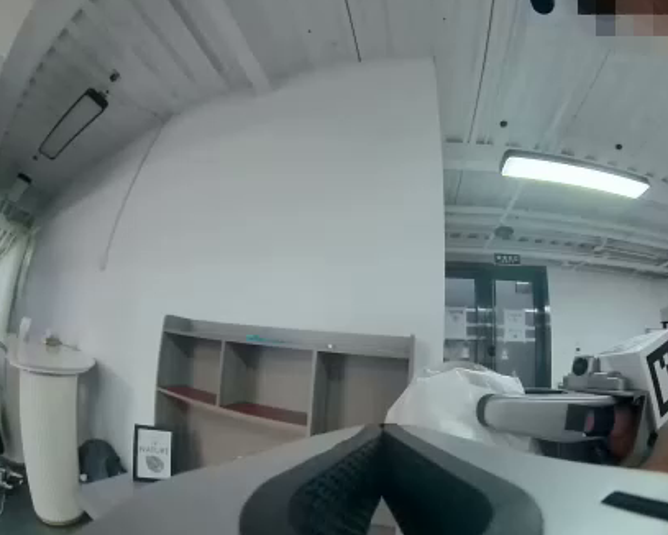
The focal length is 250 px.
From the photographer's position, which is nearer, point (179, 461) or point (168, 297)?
point (179, 461)

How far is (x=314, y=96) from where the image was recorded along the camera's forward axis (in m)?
1.248

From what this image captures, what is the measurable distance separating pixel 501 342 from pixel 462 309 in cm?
68.9

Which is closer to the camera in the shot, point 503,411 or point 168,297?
point 503,411

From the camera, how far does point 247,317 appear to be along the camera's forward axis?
90.2 cm

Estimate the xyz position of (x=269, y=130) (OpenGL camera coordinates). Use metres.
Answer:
(-0.346, 0.714, -1.236)

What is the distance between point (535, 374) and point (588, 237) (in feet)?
6.334

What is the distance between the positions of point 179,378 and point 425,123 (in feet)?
4.825

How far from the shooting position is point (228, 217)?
1.099 m

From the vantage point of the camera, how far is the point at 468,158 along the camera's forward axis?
170.6 cm

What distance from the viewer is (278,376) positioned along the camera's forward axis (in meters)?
0.791

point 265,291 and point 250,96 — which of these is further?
point 250,96

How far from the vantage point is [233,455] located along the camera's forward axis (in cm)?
74.1

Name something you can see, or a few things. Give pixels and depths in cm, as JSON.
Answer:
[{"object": "shelf", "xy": [281, 381], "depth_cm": 78.2}]

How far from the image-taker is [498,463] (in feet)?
0.159

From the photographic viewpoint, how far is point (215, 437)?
78.3cm

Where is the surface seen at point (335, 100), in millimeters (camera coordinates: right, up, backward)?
(-15, 863, -1183)

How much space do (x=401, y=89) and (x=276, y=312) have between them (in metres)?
1.206
